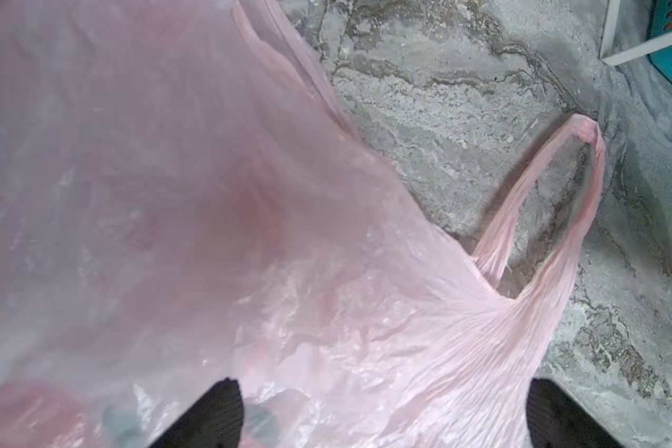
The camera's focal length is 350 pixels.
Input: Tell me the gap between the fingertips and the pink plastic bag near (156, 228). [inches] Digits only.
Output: 4.5
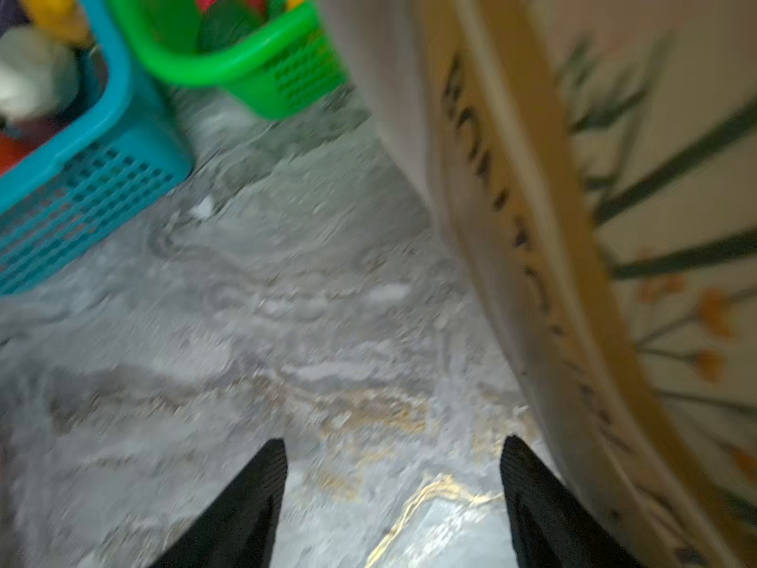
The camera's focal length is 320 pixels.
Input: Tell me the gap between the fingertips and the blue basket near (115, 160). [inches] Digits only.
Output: 10.0
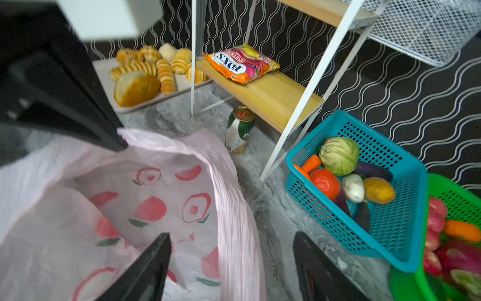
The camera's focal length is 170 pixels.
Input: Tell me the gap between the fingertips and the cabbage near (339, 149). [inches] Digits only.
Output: 16.8
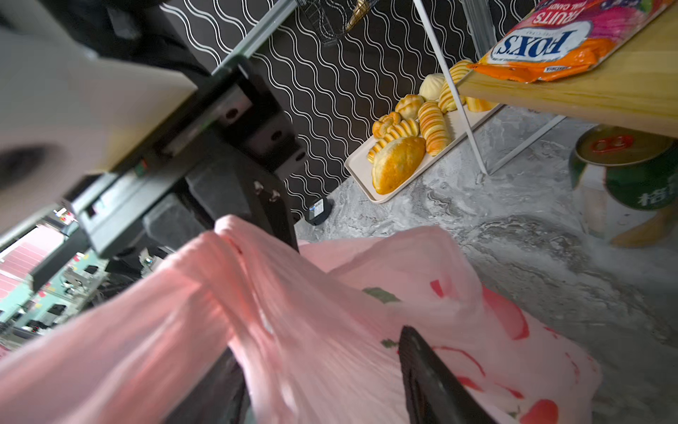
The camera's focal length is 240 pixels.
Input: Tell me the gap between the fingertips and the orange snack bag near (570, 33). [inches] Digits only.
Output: 12.4
